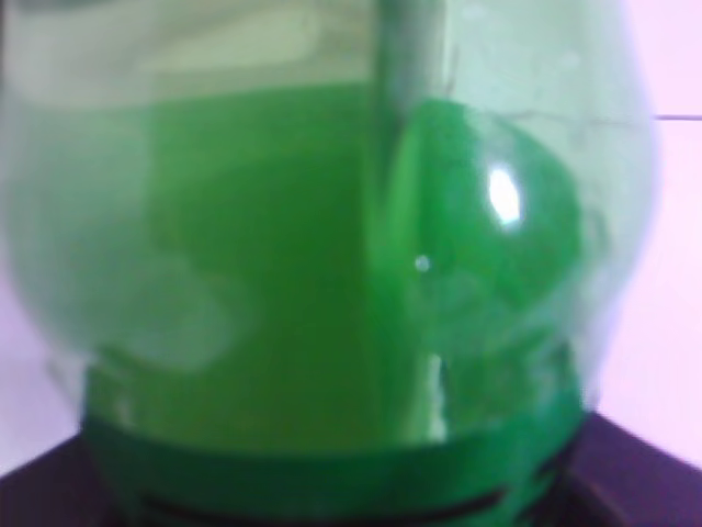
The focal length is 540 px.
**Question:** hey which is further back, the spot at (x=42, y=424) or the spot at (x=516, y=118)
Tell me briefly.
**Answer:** I'd go with the spot at (x=516, y=118).

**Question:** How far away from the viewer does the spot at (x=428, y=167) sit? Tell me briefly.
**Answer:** Close to 0.281 m.

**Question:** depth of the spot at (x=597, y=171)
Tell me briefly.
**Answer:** 0.299 m.

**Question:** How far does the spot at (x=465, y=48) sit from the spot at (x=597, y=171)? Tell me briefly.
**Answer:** Best guess: 0.102 m.

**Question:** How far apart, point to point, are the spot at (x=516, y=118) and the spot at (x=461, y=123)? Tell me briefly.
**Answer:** approx 0.035 m

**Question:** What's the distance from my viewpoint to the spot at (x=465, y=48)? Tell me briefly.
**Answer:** I'd estimate 0.314 m.

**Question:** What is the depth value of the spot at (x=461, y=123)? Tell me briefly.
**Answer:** It's about 0.299 m away.

